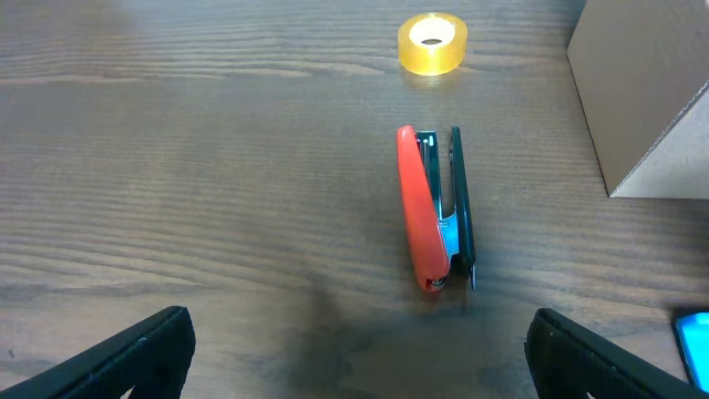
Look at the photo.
Which of the stapler or the tape roll sits with a smaller gap to the image's lower border? -> The stapler.
With a depth crop keeping only points closer than some threshold, which of the tape roll or the stapler could be kept while the other is removed? -> The stapler.
Using a depth slice that isolates whichever of the stapler and the tape roll is nearer, would the slice contain the tape roll? -> No.
